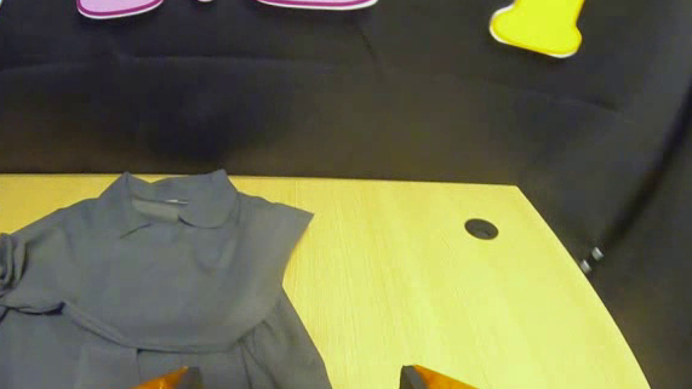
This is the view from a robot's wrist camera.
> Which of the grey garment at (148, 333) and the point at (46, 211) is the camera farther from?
The point at (46, 211) is the farther one.
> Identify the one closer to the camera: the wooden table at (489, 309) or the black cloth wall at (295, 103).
The wooden table is the nearer one.
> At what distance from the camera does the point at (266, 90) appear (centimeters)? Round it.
Depth: 51 centimeters.
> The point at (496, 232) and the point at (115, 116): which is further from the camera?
Looks like the point at (496, 232).
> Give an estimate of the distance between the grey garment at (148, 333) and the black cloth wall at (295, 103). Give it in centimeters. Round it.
About 39 centimeters, straight-line.
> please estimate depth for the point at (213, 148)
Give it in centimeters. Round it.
That's 59 centimeters.
